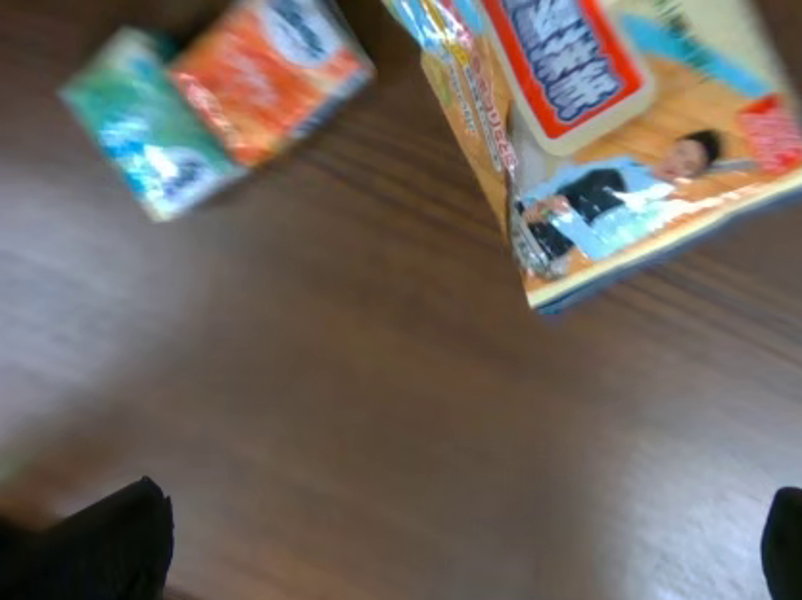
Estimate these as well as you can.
Measured directly from the gripper's fingertips, is the orange snack bag at <275, 64> at most 9.7 cm away? -> no
From the camera's perspective, does the hand sit right or left of the packet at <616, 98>? -> left
Avoiding the packet: gripper up or down in frame? -> down
